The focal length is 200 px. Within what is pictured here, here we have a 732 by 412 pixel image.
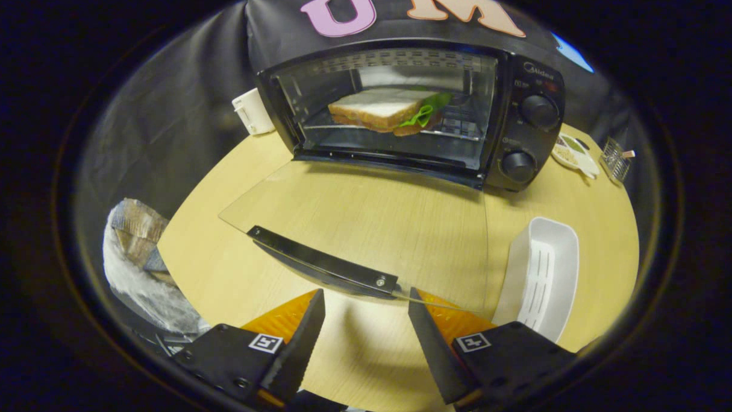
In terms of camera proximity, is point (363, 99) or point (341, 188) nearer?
point (363, 99)

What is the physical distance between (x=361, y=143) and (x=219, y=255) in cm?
31.0

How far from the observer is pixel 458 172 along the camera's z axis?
211mm

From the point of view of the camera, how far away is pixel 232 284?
213 millimetres

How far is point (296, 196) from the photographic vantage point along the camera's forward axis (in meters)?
0.283

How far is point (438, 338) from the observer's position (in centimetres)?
7.1

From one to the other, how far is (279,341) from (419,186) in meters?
0.238

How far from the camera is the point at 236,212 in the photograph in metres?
0.295

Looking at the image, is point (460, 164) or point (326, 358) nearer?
point (326, 358)

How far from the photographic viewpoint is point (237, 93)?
0.545m

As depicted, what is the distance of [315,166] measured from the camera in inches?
12.40

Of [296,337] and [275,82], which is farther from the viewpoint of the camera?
[275,82]

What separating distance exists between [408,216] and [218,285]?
11.84 inches

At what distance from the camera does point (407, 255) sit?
0.196 m

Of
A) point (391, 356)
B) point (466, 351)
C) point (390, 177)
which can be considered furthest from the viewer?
point (390, 177)

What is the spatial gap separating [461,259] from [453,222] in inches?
1.97

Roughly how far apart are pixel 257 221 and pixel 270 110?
0.619 ft

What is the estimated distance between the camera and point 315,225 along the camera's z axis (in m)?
0.243

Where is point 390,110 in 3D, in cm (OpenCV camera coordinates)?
(2.3, -11.1, 17.6)

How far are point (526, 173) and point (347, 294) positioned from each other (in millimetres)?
238

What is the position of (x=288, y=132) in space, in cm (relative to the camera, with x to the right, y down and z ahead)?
(-11.6, -12.6, 26.0)

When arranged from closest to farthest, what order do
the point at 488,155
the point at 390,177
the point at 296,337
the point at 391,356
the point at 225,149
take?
1. the point at 296,337
2. the point at 391,356
3. the point at 488,155
4. the point at 390,177
5. the point at 225,149

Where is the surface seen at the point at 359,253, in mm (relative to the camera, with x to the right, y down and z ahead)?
(-7, 58, 209)
